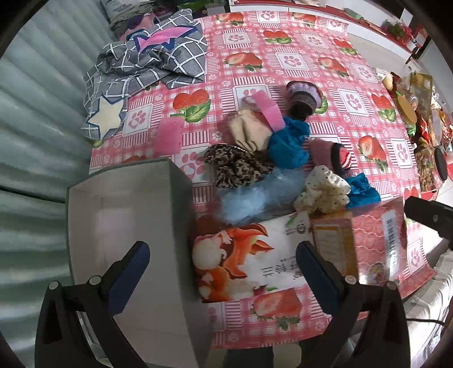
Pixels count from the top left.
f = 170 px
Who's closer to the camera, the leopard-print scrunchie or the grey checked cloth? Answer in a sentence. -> The leopard-print scrunchie is closer to the camera.
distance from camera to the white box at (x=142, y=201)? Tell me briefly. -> 11.1 in.
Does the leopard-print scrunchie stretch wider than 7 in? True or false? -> False.
